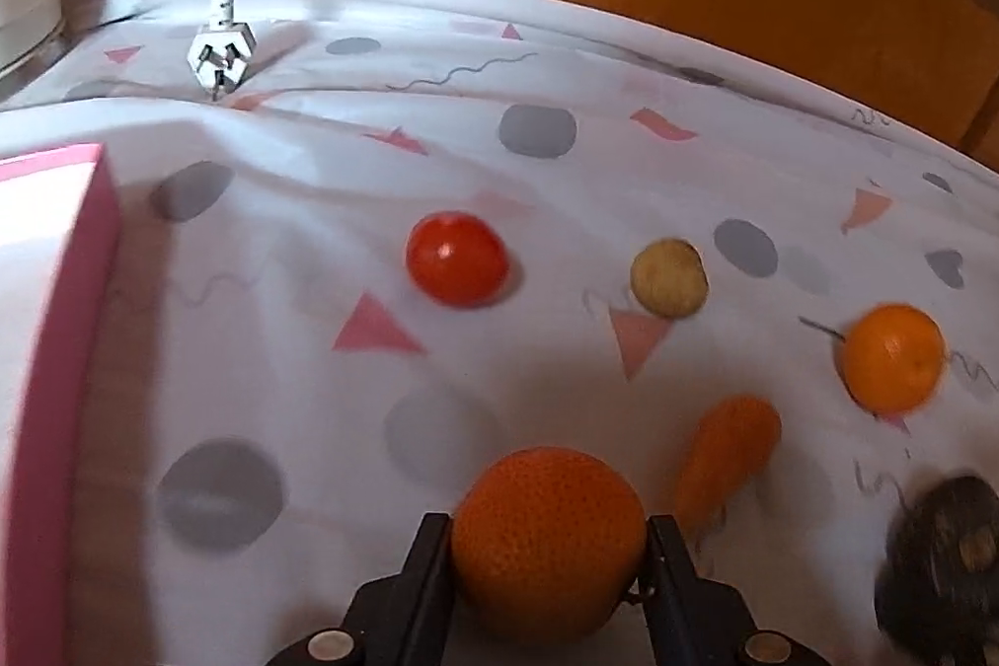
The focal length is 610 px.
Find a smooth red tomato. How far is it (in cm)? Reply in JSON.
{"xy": [455, 258], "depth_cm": 16.6}
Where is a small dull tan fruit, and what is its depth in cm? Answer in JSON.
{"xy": [667, 277], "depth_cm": 19.0}
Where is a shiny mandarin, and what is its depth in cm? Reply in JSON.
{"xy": [892, 371], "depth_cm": 18.3}
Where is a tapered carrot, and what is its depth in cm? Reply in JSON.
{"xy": [725, 458], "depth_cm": 15.2}
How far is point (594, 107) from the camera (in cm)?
28.6
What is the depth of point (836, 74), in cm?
36.0
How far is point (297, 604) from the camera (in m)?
0.11
